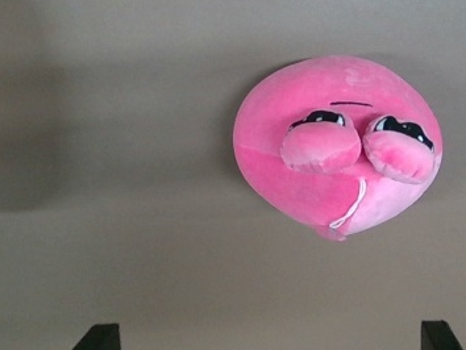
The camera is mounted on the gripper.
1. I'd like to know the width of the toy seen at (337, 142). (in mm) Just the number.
166
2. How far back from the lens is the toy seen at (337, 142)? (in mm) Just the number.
338
